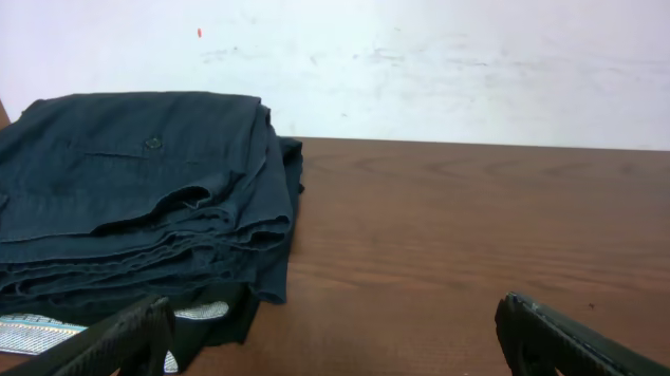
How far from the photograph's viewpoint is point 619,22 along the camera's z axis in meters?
0.528

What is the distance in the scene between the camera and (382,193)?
1.528ft

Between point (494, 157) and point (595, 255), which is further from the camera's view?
point (494, 157)

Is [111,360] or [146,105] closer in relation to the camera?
[111,360]

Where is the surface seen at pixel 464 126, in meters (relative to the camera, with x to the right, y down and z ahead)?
(0.233, -0.112, 0.617)

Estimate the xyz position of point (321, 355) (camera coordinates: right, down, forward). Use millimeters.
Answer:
(-10, 128, 260)

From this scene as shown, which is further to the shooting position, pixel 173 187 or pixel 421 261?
pixel 421 261

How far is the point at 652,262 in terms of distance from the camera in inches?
14.46

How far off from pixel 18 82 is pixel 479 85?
78.3 centimetres

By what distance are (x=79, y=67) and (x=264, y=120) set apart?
16.20 inches

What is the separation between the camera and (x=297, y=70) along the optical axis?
569 millimetres

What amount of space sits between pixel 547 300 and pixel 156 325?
0.342m

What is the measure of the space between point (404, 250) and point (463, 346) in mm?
116

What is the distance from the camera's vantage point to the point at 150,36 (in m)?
0.544

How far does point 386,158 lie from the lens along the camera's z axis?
1.828ft

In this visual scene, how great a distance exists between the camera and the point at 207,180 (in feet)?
0.902

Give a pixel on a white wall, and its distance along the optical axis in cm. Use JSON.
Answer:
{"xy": [420, 62], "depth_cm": 56.1}

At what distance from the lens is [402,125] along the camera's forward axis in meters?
0.616
